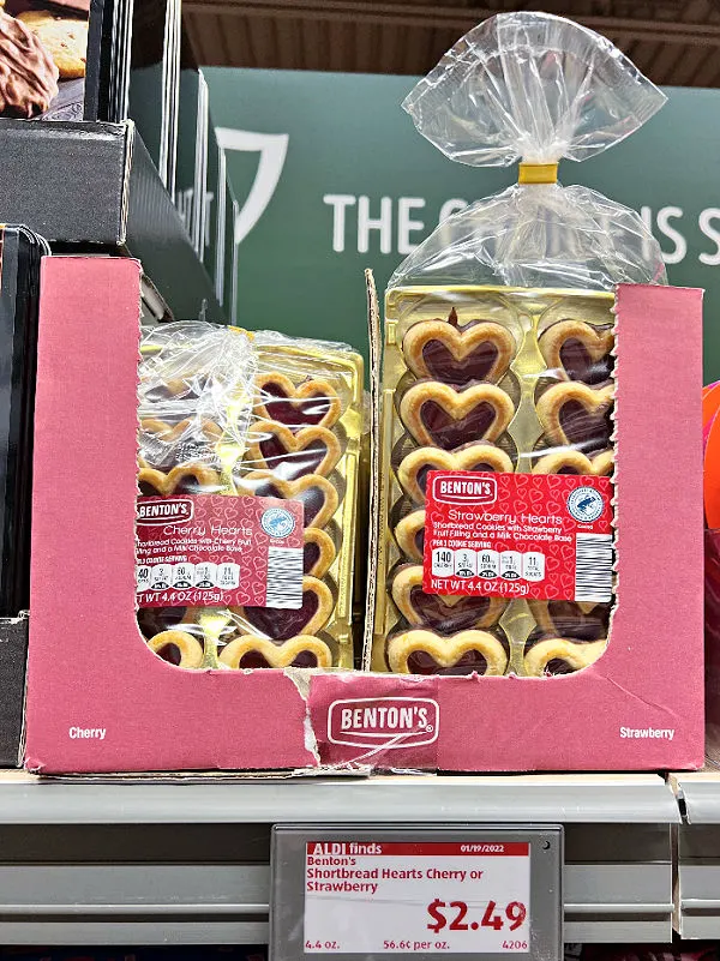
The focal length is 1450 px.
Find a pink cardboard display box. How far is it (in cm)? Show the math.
Pixel: (347, 708)
Edge pixels: (35, 569), (702, 612)
Size in the image = √((702 - 35)² + (612 - 569)²) = 668 px
Actual size ≈ 20.8 cm
Depth = focal length × actual size / size in the image = 1450 × 20.8 / 668 = 45.1 cm
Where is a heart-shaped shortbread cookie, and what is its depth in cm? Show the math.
Pixel: (445, 654)
Edge pixels: (385, 652), (507, 655)
Size in the image = √((507 - 385)² + (655 - 652)²) = 122 px
Actual size ≈ 3.9 cm
Depth = focal length × actual size / size in the image = 1450 × 3.9 / 122 = 46.4 cm
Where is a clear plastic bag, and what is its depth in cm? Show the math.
Pixel: (507, 329)
Edge pixels: (463, 670), (550, 17)
Size in the image = √((550 - 463)² + (670 - 17)²) = 659 px
Actual size ≈ 22.3 cm
Depth = focal length × actual size / size in the image = 1450 × 22.3 / 659 = 49.1 cm
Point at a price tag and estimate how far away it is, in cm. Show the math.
Pixel: (418, 896)
Edge pixels: (305, 896), (528, 896)
Size in the image = 528 - 305 = 223 px
Actual size ≈ 6.8 cm
Depth = focal length × actual size / size in the image = 1450 × 6.8 / 223 = 44.2 cm
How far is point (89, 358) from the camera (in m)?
0.455
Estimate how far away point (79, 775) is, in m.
0.446
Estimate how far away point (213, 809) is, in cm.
44.2
